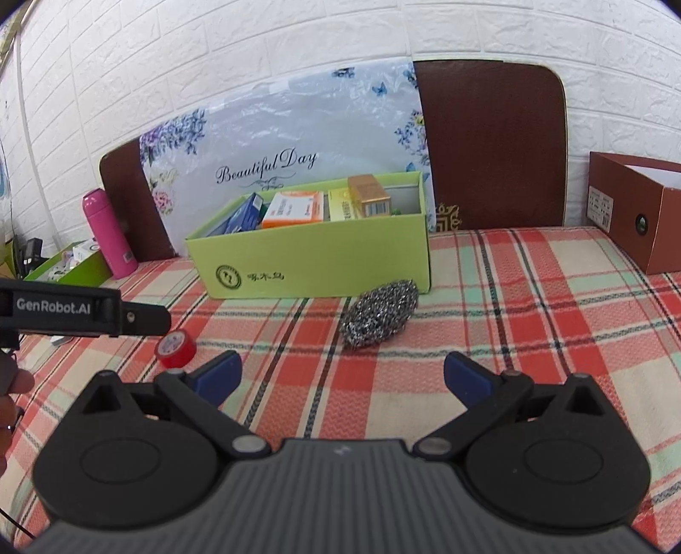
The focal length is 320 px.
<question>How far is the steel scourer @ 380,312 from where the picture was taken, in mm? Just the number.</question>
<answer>262</answer>
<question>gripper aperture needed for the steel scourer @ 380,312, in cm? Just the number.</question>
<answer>4.4</answer>
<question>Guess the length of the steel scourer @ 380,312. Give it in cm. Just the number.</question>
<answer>7.4</answer>
